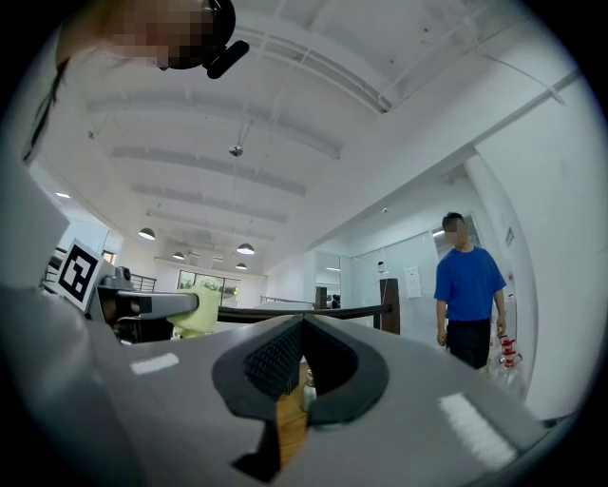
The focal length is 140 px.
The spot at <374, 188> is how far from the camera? 1598 mm
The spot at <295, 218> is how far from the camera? 3920 mm
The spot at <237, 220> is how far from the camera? 4469 mm
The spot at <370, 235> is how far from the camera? 3732 mm
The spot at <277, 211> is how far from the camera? 4238 mm
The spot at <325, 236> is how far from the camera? 2518 mm
